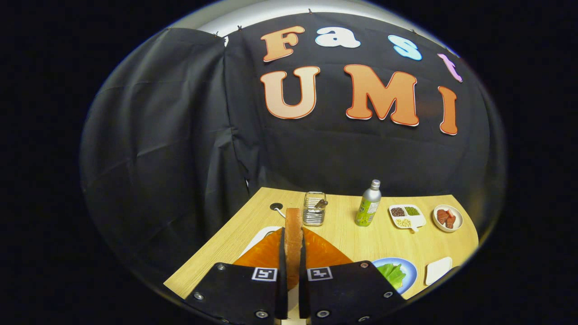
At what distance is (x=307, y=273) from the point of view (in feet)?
0.201

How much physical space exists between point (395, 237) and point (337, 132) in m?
0.551

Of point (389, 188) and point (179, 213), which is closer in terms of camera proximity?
point (179, 213)

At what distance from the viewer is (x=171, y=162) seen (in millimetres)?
463

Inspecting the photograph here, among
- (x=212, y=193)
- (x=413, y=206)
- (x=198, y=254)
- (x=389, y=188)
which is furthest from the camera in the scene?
(x=212, y=193)

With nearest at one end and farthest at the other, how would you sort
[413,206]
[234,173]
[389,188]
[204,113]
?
[413,206] < [204,113] < [389,188] < [234,173]

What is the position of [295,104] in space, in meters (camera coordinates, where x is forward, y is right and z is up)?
(0.644, 0.010, 0.352)

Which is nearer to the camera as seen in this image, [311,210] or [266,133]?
[311,210]

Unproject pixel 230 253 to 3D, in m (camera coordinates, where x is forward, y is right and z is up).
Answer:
(0.332, -0.180, -0.281)

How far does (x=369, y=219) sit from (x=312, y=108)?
0.572 metres

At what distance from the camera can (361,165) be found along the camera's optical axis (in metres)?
0.656

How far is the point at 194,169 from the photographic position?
60.1cm

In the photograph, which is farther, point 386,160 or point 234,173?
point 234,173

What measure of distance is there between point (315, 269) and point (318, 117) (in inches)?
26.30

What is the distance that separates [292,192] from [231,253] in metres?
0.421

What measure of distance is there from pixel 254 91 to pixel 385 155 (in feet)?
2.526

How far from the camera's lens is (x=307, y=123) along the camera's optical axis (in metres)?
0.666

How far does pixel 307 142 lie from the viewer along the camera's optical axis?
0.711 meters

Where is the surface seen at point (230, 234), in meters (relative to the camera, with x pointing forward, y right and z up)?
(0.407, -0.204, -0.249)

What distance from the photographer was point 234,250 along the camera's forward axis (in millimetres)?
344

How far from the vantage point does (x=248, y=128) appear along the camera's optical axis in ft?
2.595

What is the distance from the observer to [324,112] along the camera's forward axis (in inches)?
24.02

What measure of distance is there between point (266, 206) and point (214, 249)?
0.944 ft
